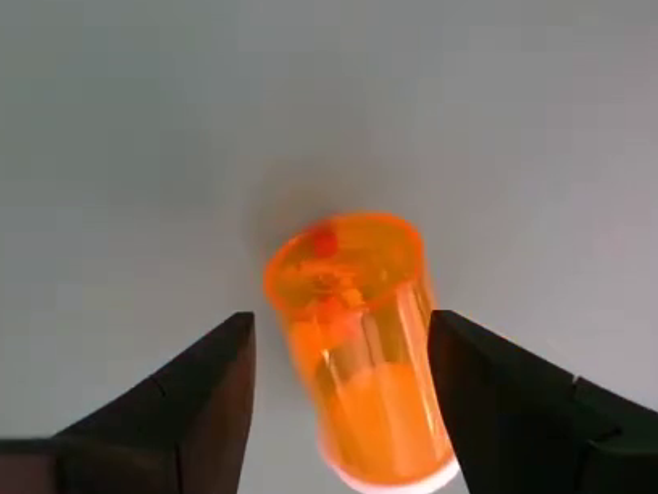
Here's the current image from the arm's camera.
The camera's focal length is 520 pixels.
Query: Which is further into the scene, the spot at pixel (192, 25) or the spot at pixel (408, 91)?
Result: The spot at pixel (408, 91).
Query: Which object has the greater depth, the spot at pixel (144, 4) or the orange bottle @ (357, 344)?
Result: The orange bottle @ (357, 344).
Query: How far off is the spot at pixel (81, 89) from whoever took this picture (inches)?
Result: 4.0 inches.
